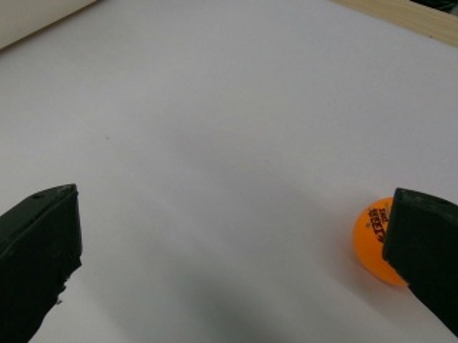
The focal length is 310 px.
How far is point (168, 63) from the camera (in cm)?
24.1
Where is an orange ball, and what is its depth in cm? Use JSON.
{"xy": [375, 239], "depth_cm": 13.3}
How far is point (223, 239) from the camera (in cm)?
16.3
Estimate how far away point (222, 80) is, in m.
0.229
